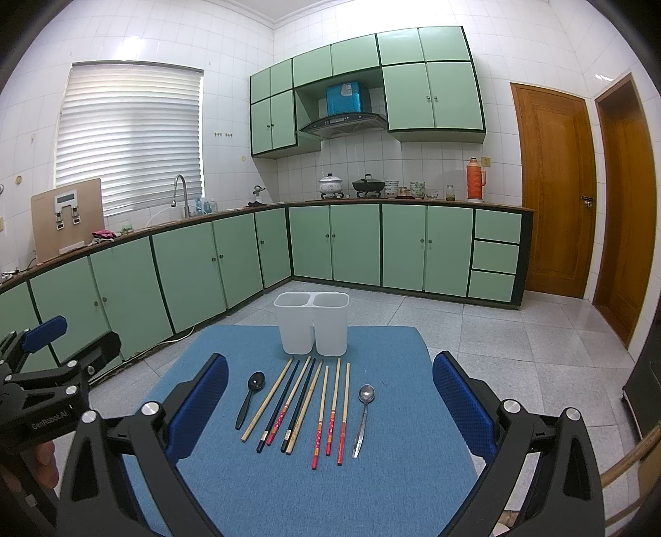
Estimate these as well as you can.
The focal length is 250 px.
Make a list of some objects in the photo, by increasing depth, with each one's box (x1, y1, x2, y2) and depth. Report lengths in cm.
- silver metal spoon: [352, 384, 375, 459]; 40.0 cm
- black spoon: [235, 372, 265, 430]; 42.4 cm
- wooden door: [90, 237, 173, 359]; 112.1 cm
- orange thermos: [466, 157, 486, 202]; 152.3 cm
- wooden door: [213, 214, 264, 308]; 184.6 cm
- range hood: [301, 112, 388, 139]; 189.7 cm
- wooden door: [330, 204, 381, 285]; 207.8 cm

